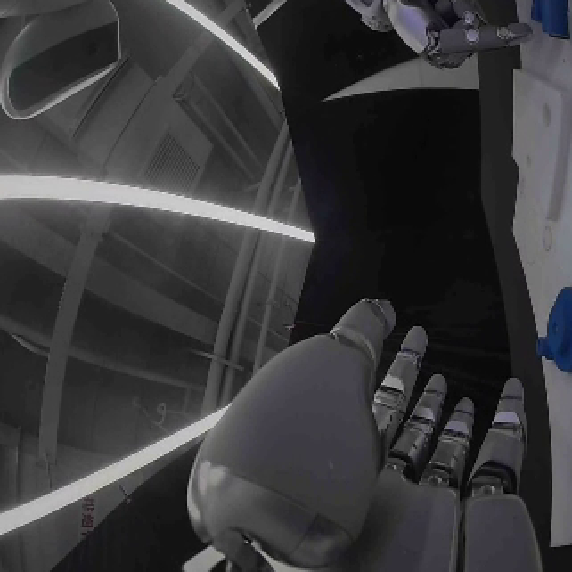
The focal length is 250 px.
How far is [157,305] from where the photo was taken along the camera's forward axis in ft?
6.73

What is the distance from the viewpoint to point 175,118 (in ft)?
7.49

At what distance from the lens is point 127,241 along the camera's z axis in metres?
1.95

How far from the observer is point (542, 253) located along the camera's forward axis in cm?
16.2

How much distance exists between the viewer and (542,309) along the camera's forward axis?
15.9 centimetres
